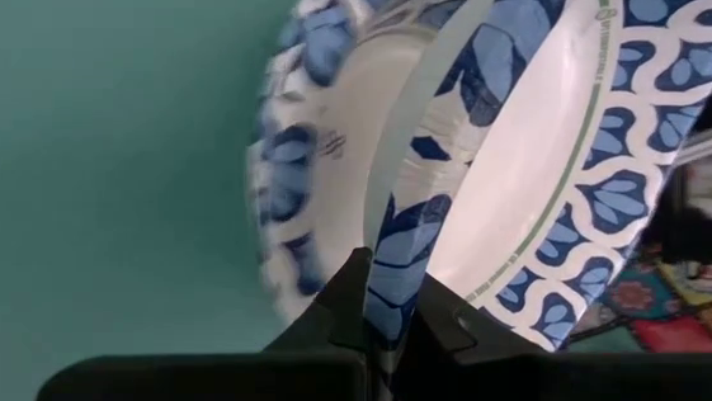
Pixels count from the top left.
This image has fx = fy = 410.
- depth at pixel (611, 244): 206 mm
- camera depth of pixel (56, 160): 117 mm
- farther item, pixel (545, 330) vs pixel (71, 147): Pixel (545, 330)
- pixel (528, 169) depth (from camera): 202 mm
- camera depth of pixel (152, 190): 140 mm
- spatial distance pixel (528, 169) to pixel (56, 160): 192 mm
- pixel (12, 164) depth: 110 mm
